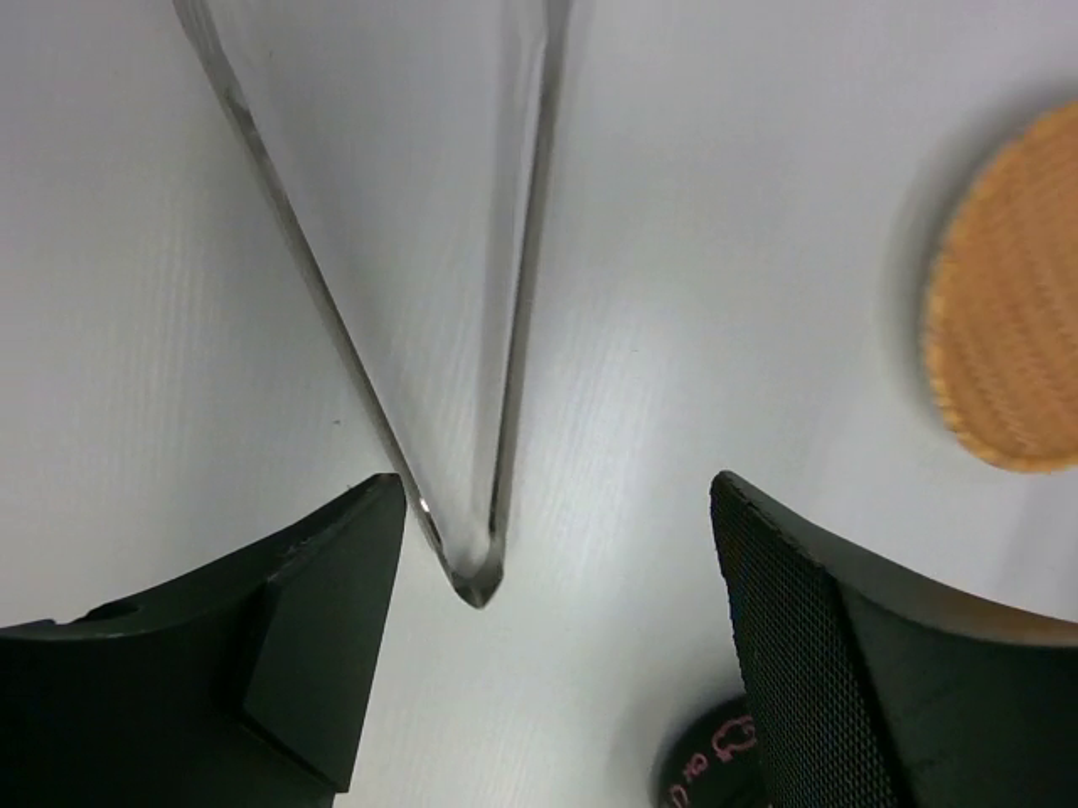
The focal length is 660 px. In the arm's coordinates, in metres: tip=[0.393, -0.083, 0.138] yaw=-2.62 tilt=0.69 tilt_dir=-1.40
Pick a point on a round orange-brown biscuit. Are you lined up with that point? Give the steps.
Round orange-brown biscuit: at (1001, 318)
Going straight down, the gripper lands at: (472, 384)
Gap right in the image ≈ 0.251 m
Gap up in the image ≈ 0.019 m
Image right, in the arm's axes = (cos(yaw), sin(yaw)) = (cos(-2.62), sin(-2.62)) = (-0.867, -0.498)
Image up, in the arm's axes = (-sin(yaw), cos(yaw)) = (0.498, -0.867)
Move = gap right × image right + gap up × image up = 0.251 × (-0.867, -0.498) + 0.019 × (0.498, -0.867) = (-0.208, -0.141) m
Target = tip + move = (0.393, -0.083) + (-0.208, -0.141) = (0.185, -0.224) m
Length of the move = √((-0.208)² + (-0.141)²) = 0.251 m
Lined up (within 0.02 m)? 0.251 ≥ 0.02, so no
